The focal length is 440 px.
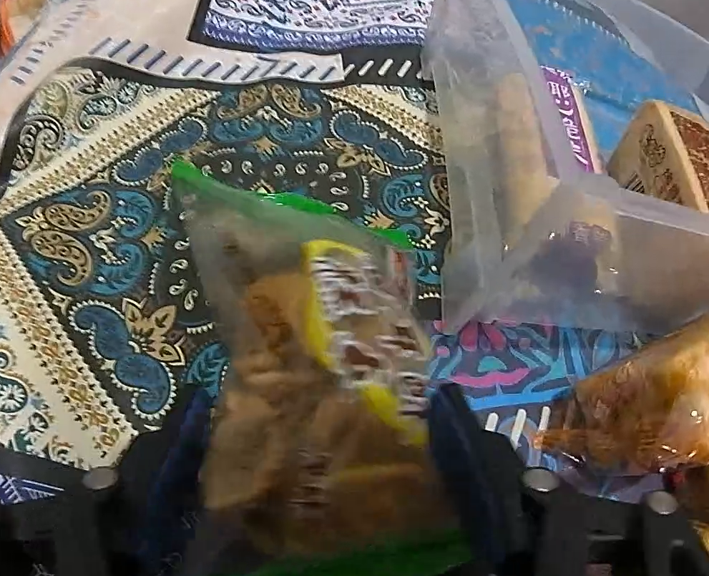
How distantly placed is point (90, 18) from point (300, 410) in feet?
0.873

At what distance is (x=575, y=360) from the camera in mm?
136

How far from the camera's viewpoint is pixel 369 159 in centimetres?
17.4

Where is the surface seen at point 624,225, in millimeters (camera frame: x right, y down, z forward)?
(57, -13, 80)

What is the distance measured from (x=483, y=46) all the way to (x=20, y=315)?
17.1 cm

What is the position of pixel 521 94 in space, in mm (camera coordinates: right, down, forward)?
(41, -46, 93)

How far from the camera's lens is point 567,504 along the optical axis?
65mm

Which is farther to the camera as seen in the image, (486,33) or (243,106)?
(243,106)

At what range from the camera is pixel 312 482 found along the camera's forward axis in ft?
0.258

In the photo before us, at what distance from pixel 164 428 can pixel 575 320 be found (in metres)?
0.123

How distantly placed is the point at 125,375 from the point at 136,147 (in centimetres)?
10.2

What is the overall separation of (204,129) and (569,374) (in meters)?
0.173

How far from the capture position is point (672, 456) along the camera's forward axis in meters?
0.082

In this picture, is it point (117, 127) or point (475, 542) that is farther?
point (117, 127)

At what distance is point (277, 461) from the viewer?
79 mm

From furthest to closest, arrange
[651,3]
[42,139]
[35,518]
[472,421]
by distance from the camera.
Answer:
1. [651,3]
2. [42,139]
3. [472,421]
4. [35,518]

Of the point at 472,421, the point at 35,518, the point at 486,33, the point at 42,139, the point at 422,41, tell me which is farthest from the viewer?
the point at 422,41

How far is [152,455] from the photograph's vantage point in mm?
76

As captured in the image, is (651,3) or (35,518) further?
(651,3)

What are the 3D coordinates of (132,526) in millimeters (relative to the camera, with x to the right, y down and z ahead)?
(-37, 41, 59)

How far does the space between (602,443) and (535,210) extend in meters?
0.071

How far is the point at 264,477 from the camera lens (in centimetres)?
7.9

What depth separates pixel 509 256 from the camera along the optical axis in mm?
97
